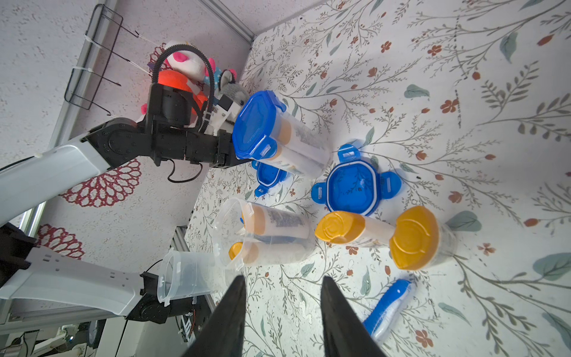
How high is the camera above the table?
27.4 cm

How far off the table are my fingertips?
19.8 cm

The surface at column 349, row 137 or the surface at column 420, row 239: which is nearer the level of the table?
The surface at column 349, row 137

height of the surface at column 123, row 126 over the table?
26.3 cm

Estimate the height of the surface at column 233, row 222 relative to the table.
12.1 cm

